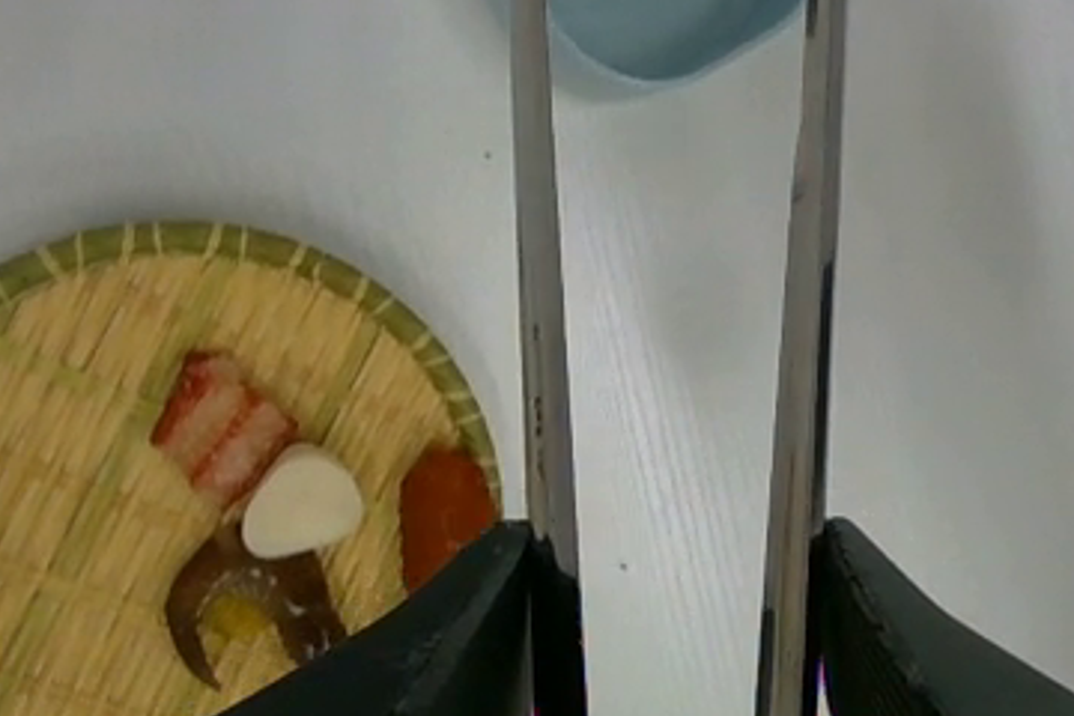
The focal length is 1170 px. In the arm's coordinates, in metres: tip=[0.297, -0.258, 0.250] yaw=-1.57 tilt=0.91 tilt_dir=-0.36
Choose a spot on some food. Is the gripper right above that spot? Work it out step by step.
Food: pixel (446, 487)
Spot straight below the gripper: (382, 436)
Error right in the picture ≈ 0.017 m
Error up in the picture ≈ -0.015 m
Picture right, in the arm's axes = (cos(yaw), sin(yaw)) = (cos(-1.57), sin(-1.57)) = (0.001, -1.000)
Picture up, in the arm's axes = (-sin(yaw), cos(yaw)) = (1.000, 0.001)
Move = error right × picture right + error up × picture up = 0.017 × (0.001, -1.000) + (-0.015) × (1.000, 0.001) = (-0.015, -0.017) m
Target = tip + move = (0.297, -0.258) + (-0.015, -0.017) = (0.282, -0.275) m
Length of the move = √((-0.015)² + (-0.017)²) = 0.023 m
Lined up (within 0.02 m)? 0.023 ≥ 0.02, so no
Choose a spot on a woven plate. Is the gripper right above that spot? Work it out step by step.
Woven plate: pixel (7, 532)
Spot straight below the gripper: (382, 436)
Error right in the picture ≈ -0.102 m
Error up in the picture ≈ -0.023 m
Picture right, in the arm's axes = (cos(yaw), sin(yaw)) = (cos(-1.57), sin(-1.57)) = (0.001, -1.000)
Picture up, in the arm's axes = (-sin(yaw), cos(yaw)) = (1.000, 0.001)
Move = error right × picture right + error up × picture up = -0.102 × (0.001, -1.000) + (-0.023) × (1.000, 0.001) = (-0.023, 0.102) m
Target = tip + move = (0.297, -0.258) + (-0.023, 0.102) = (0.274, -0.156) m
Length of the move = √((-0.023)² + 0.102²) = 0.105 m
Lined up (within 0.02 m)? 0.105 ≥ 0.02, so no
